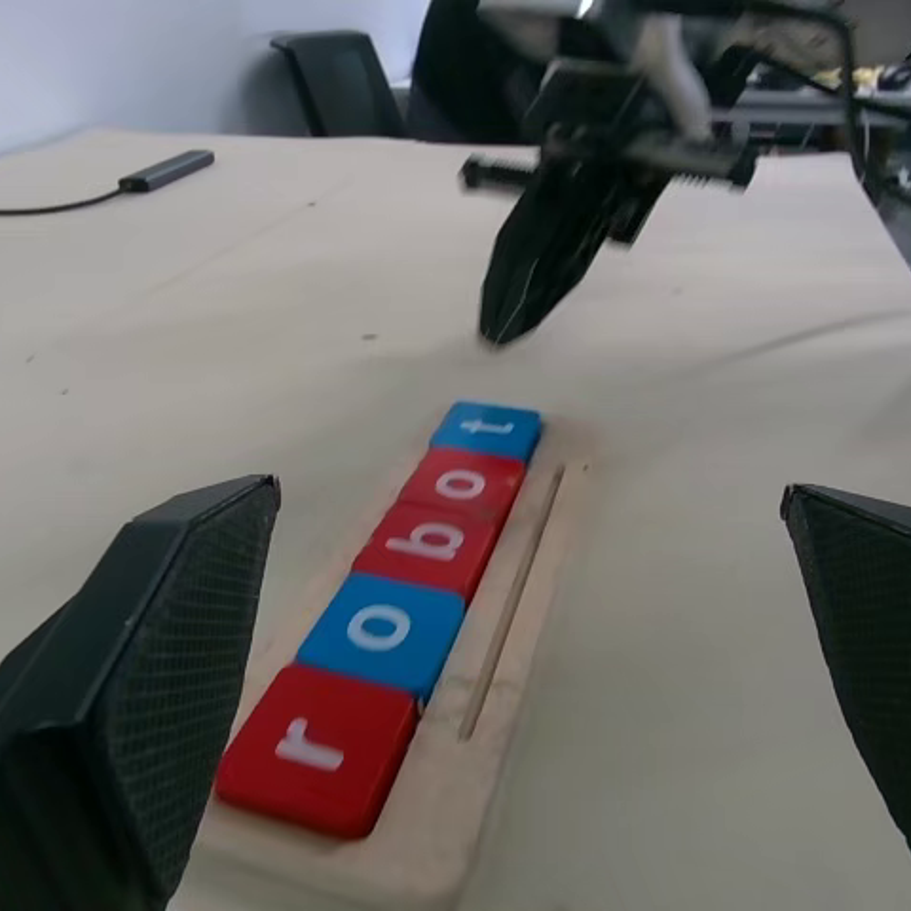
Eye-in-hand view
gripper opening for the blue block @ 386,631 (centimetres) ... 3.4
